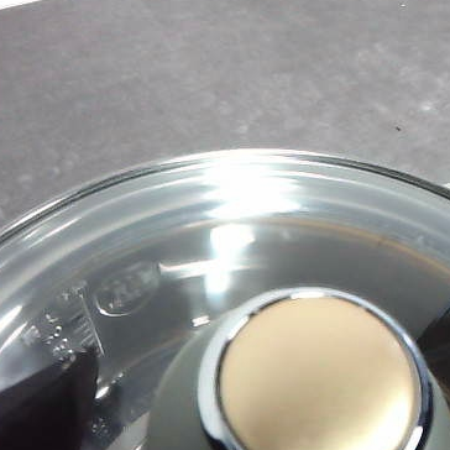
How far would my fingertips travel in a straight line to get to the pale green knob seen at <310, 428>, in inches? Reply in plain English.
The separation between the fingertips and the pale green knob seen at <310, 428> measures 1.1 in.
